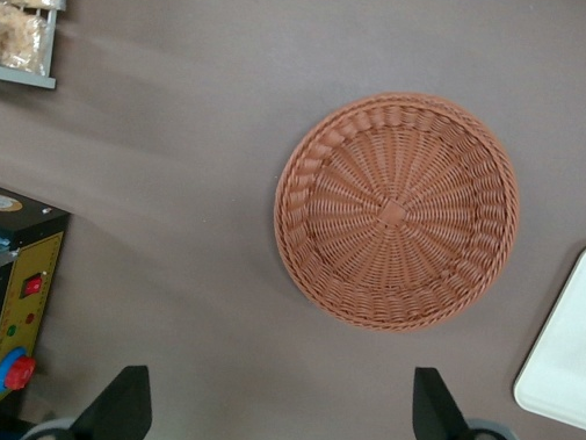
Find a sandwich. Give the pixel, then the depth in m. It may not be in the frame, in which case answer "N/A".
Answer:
N/A
Estimate how far from the lens the basket seen at (397, 210) is. Give it in m. Round it. Number only. It may not be in the frame, in which case answer "N/A".
Answer:
0.58
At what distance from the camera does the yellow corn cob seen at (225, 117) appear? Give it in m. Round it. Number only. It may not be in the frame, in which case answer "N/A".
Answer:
N/A
What's the range from the camera to the tray seen at (577, 365)? Give it in m. Round it. Number only. It may not be in the frame, in which case answer "N/A".
Answer:
0.61
What is the distance between the camera and point (99, 228)? Give it in m. Round it. Number only.
Answer:
0.62
